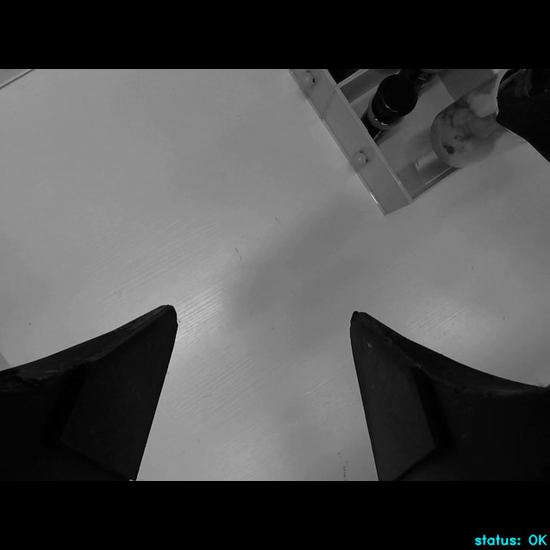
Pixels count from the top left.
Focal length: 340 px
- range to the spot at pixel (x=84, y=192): 412 mm.
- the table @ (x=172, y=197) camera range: 419 mm.
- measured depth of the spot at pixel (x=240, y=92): 428 mm.
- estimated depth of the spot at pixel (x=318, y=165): 433 mm.
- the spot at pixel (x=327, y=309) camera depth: 430 mm.
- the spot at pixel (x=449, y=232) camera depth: 443 mm.
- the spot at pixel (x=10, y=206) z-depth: 406 mm.
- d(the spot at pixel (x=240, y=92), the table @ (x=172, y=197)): 159 mm.
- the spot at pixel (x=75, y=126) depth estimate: 413 mm.
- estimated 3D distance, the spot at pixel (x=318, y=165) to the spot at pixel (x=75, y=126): 304 mm.
